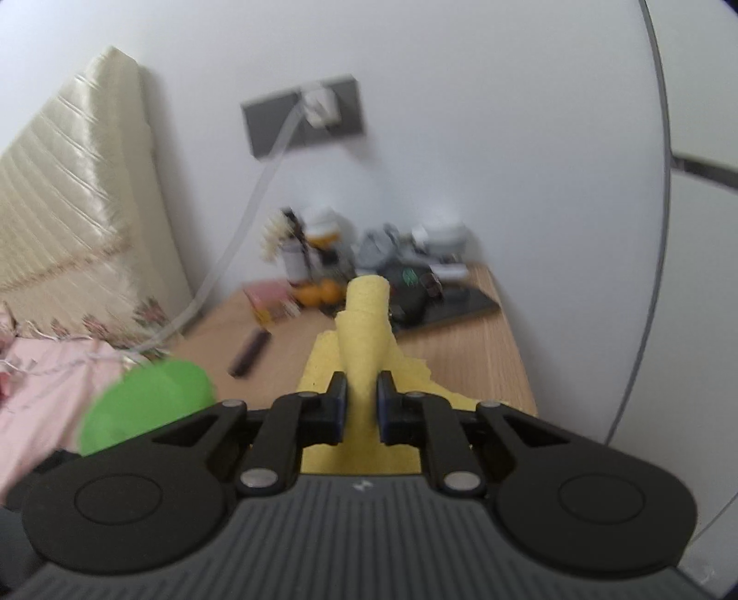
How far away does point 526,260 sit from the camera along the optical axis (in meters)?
0.46

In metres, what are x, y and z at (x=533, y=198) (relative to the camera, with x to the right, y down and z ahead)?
(0.244, -0.137, 0.422)

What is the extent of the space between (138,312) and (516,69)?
26.44 inches

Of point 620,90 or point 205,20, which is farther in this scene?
point 205,20

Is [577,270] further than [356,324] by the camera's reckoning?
Yes

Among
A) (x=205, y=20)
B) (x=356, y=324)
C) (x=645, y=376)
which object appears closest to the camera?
(x=356, y=324)

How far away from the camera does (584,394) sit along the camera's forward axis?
0.54m

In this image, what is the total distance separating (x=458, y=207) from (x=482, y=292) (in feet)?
0.44

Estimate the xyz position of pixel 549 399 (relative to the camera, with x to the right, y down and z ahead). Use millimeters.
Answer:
(362, 193, 564)

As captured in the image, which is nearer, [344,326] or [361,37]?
[344,326]

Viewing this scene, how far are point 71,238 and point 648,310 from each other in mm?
999

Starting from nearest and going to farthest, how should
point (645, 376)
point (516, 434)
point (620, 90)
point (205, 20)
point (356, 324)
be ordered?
point (516, 434)
point (356, 324)
point (620, 90)
point (205, 20)
point (645, 376)

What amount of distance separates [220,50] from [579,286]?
66.5 cm

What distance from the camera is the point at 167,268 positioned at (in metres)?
0.52

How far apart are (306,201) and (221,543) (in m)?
0.49

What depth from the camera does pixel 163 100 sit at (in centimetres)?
44.7

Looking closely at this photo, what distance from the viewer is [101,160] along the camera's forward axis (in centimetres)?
39.1

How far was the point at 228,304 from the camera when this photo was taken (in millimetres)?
500

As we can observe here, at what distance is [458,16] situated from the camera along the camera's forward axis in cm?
32.7

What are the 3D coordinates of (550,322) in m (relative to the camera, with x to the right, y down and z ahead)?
(0.312, 0.041, 0.498)

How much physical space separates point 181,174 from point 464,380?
531mm

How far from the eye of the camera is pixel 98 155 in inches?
15.22

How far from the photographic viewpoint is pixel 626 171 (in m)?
0.36
